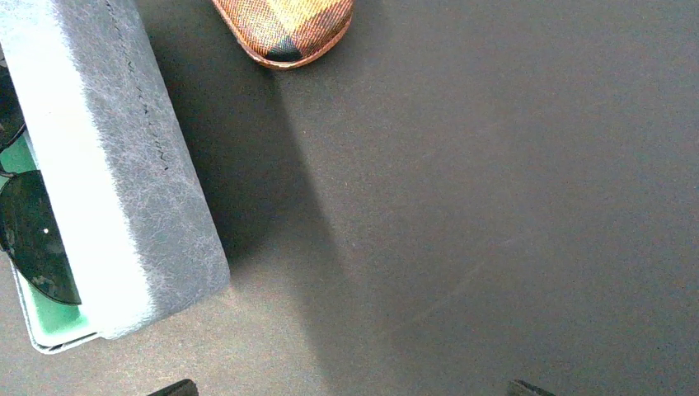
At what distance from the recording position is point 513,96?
185 mm

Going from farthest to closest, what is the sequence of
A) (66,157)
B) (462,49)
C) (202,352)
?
(462,49) → (202,352) → (66,157)

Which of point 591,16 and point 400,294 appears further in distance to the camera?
point 591,16

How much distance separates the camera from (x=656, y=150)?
184 mm

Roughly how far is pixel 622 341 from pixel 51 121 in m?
0.24

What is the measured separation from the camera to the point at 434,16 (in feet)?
0.62

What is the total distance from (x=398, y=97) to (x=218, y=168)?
9.7 centimetres

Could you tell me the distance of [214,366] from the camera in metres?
0.16

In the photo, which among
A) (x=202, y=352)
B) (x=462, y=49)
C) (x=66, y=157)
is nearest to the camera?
(x=66, y=157)

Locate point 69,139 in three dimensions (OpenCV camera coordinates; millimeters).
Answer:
(-71, -15, 91)

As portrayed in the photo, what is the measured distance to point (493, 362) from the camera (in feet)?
0.55

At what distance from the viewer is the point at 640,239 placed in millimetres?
177

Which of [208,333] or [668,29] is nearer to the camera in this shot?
[208,333]

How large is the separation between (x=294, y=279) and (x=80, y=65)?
0.11 meters

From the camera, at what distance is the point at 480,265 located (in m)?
0.17

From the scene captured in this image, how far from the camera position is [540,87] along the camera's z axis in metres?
0.19

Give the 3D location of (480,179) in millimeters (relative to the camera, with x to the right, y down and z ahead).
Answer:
(67, -10, 178)

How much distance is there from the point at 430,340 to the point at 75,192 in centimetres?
14.9

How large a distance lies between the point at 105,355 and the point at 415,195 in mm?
161

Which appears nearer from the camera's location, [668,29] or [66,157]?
[66,157]

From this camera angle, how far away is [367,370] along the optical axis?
163 mm

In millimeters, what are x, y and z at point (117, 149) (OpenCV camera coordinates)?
(-62, -14, 97)

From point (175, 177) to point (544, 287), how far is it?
170mm
